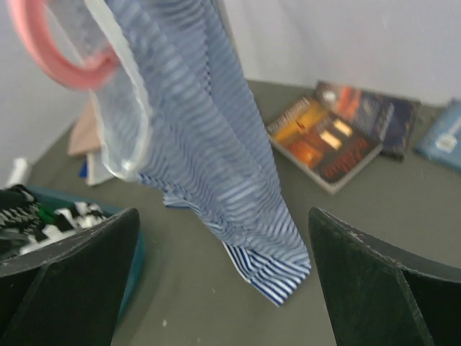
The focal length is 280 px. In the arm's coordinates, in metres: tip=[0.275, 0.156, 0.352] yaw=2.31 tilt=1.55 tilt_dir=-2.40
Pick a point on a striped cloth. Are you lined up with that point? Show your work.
Striped cloth: at (184, 135)
Where the gripper would land if it went straight down: (270, 332)
Gap right in the picture ≈ -0.049 m
Gap up in the picture ≈ 0.122 m
Picture right, in the arm's axes = (cos(yaw), sin(yaw)) = (cos(2.31), sin(2.31)) = (-0.674, 0.739)
Picture up, in the arm's axes = (-sin(yaw), cos(yaw)) = (-0.739, -0.674)
Move = gap right · picture right + gap up · picture up = -0.049 · (-0.674, 0.739) + 0.122 · (-0.739, -0.674) = (-0.057, -0.118) m
Goal = tip + move = (0.275, 0.156) + (-0.057, -0.118) = (0.218, 0.038) m
Length of the move = √((-0.057)² + (-0.118)²) = 0.131 m
Lined up (within 0.02 m)? 0.131 ≥ 0.02, so no
